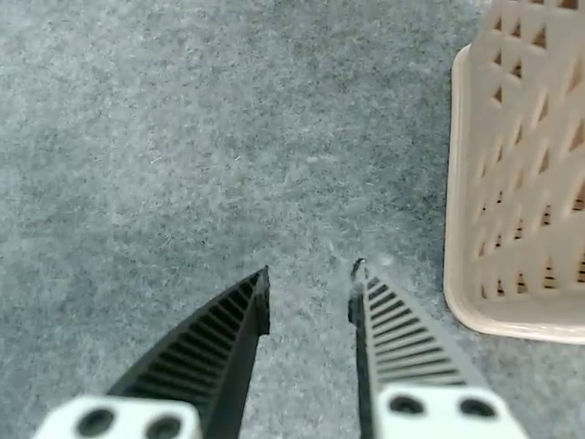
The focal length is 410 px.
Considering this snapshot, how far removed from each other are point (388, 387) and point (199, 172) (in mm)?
153

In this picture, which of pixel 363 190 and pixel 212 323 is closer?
pixel 212 323

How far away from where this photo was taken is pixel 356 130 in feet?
0.680

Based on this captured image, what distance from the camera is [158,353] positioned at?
9.3 centimetres

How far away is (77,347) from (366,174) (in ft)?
0.517

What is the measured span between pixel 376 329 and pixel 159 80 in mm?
182

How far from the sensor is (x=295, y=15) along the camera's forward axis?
0.744ft

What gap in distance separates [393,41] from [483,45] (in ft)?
0.169

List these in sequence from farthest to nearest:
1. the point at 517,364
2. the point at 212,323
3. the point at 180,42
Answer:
the point at 180,42, the point at 517,364, the point at 212,323

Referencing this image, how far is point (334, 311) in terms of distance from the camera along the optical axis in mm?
186

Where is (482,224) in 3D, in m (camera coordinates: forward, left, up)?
(0.163, -0.075, -0.002)

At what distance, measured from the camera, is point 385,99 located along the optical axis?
0.210 m

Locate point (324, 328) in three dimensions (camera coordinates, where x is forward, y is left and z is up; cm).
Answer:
(18.4, -1.5, -4.9)

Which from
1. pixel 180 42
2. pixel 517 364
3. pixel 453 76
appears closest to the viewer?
pixel 517 364

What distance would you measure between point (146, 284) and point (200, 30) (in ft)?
0.459

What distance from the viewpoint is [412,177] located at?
7.84 inches

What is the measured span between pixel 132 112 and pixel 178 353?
16.2 cm

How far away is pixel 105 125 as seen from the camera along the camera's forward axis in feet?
0.715

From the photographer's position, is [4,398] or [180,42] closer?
[4,398]

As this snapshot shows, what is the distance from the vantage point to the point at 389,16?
0.222m

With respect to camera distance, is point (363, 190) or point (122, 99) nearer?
point (363, 190)

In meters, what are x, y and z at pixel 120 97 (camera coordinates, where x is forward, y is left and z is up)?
(0.222, 0.092, 0.065)

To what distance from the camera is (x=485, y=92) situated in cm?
17.5
